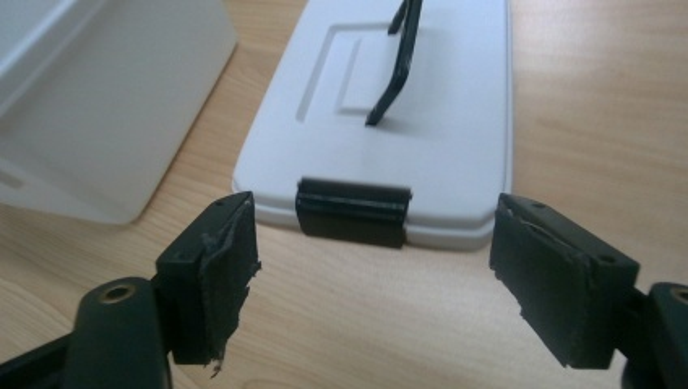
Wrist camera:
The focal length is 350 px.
distance the surface at (291,42) to the surface at (39,200) (centimetres) = 22.1
nearer item, the surface at (536,245) vs the surface at (39,200) = surface at (536,245)
the surface at (107,308) distance from lens (centimetres) = 6.1
the surface at (20,273) distance from lens (centimetres) = 26.4
distance camera to the surface at (325,33) (centimetres) = 29.3
3D distance between the surface at (325,33) and the surface at (536,245) (centimetres) = 26.6
the surface at (169,20) z distance from camera (centimetres) = 26.1
